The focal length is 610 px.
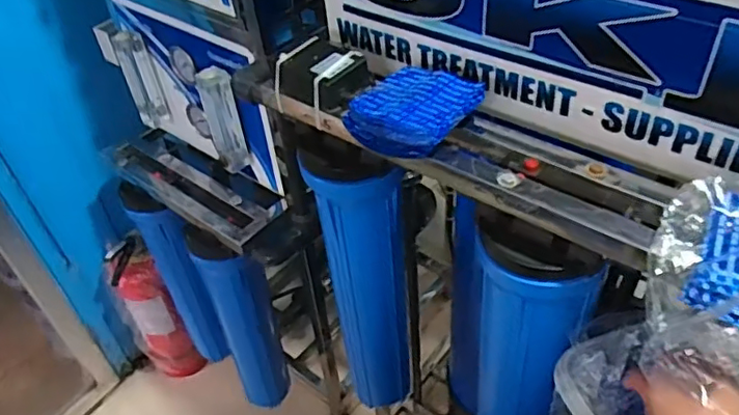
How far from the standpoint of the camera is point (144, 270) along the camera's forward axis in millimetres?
1372

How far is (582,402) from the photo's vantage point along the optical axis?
580 mm

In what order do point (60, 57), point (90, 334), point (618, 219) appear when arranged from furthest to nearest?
point (90, 334) → point (60, 57) → point (618, 219)

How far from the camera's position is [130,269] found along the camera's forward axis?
1.363 meters

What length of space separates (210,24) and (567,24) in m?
0.531

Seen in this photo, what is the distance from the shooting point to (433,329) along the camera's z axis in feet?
5.423

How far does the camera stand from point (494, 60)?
612 mm

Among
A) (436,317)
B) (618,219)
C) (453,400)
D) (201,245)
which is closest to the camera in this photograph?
(618,219)

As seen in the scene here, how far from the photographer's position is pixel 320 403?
1.531 meters

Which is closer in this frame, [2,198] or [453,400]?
[2,198]

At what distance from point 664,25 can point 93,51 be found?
1.036 m

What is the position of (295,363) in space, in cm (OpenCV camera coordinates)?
(-18.4, 38.7, 152.2)

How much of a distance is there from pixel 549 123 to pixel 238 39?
451 millimetres

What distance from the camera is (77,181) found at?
1306 millimetres

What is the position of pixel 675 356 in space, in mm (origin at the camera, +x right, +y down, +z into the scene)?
(219, 107, 441)

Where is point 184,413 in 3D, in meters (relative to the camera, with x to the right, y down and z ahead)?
(-0.501, 0.558, 1.663)

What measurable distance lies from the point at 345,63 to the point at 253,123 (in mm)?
334

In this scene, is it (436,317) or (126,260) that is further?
(436,317)

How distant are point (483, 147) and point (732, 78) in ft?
0.741

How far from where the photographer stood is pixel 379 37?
2.280 ft

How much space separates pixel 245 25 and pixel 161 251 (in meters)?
0.589

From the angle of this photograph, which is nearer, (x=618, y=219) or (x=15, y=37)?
(x=618, y=219)

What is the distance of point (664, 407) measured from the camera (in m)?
0.466
